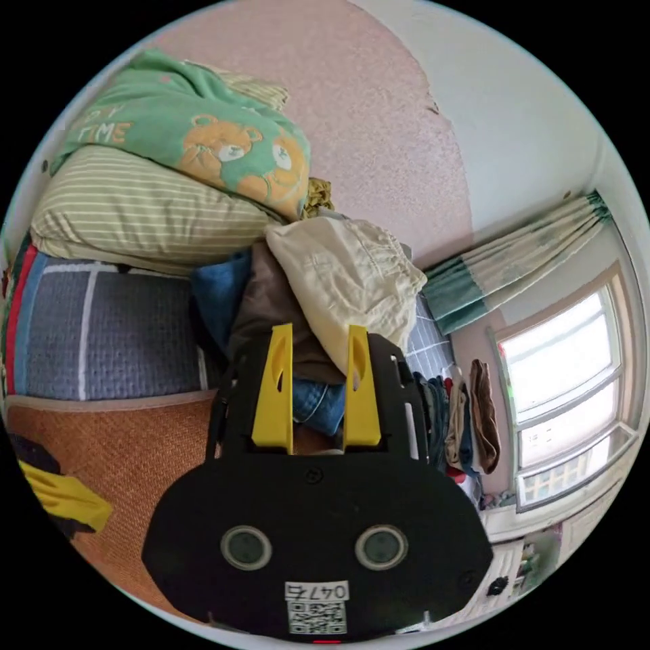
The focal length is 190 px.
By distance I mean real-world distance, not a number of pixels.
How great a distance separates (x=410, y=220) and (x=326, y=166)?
694 mm

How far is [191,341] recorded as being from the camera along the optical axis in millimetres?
284

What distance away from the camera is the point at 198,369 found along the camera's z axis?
279 millimetres

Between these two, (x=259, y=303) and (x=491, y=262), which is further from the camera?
(x=491, y=262)

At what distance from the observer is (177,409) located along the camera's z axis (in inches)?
9.02

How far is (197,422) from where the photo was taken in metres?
0.244

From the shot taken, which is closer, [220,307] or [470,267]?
[220,307]

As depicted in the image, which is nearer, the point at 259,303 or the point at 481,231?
the point at 259,303

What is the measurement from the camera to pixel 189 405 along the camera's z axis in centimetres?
24.6

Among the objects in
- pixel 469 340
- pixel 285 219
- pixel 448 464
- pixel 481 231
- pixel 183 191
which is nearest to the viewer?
pixel 183 191

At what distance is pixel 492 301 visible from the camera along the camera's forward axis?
60.76 inches

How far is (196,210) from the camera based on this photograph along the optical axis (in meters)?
0.231

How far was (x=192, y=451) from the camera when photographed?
0.721 feet

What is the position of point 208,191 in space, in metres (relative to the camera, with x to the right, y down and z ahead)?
(-0.201, -0.236, 0.235)

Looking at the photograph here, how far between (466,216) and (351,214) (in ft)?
3.216

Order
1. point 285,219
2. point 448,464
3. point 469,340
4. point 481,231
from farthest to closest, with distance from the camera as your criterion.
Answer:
point 469,340 → point 481,231 → point 448,464 → point 285,219

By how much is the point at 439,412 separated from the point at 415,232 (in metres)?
1.153

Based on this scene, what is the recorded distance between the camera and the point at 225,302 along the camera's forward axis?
0.236 meters

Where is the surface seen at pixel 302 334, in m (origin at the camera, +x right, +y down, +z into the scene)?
(-0.035, 0.003, 0.258)

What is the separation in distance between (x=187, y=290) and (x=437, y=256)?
2.030 m

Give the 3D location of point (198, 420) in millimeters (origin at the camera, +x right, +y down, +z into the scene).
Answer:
(-208, 143, 247)

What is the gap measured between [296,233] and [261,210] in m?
0.107

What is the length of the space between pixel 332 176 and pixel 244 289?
2.231ft
